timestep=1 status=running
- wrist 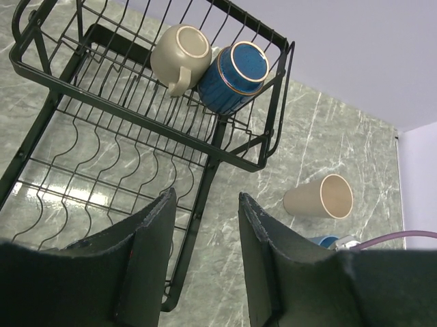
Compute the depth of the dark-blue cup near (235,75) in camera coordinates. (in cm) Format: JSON {"answer_cm": 28.6}
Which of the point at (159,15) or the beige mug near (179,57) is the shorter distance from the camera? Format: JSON {"answer": "beige mug near (179,57)"}
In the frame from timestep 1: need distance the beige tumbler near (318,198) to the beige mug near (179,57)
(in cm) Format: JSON {"answer_cm": 36.1}
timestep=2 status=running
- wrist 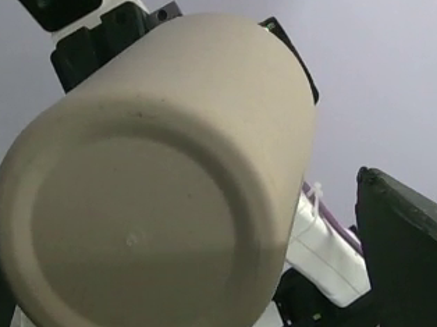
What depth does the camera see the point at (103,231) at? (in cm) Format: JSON {"answer_cm": 10.7}
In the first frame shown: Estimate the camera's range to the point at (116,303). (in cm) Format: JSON {"answer_cm": 6.8}
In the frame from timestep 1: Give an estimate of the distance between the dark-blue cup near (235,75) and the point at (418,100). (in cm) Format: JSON {"answer_cm": 71.6}
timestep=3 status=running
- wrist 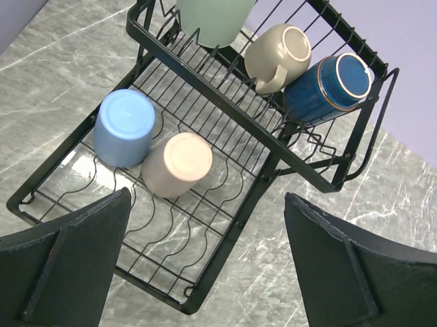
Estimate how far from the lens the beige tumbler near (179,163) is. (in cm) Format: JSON {"answer_cm": 31.3}
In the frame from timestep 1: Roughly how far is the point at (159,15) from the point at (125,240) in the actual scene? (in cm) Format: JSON {"answer_cm": 61.0}
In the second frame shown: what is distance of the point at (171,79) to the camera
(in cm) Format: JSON {"answer_cm": 10.6}
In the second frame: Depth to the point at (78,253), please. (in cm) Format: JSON {"answer_cm": 10.9}
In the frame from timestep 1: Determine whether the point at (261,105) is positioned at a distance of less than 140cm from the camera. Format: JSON {"answer": true}
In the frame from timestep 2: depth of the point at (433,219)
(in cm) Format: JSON {"answer_cm": 10.4}
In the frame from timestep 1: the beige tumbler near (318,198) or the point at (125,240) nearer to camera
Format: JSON {"answer": "point at (125,240)"}
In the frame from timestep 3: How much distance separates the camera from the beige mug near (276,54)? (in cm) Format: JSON {"answer_cm": 27.8}
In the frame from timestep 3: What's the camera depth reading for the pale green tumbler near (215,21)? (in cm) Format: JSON {"answer_cm": 26.0}
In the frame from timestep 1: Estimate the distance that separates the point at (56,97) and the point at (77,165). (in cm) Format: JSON {"answer_cm": 11.1}
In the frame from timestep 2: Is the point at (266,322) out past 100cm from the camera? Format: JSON {"answer": false}
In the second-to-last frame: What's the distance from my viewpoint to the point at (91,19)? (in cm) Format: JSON {"answer_cm": 31.6}
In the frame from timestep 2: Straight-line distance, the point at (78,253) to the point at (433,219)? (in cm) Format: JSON {"answer_cm": 6.9}
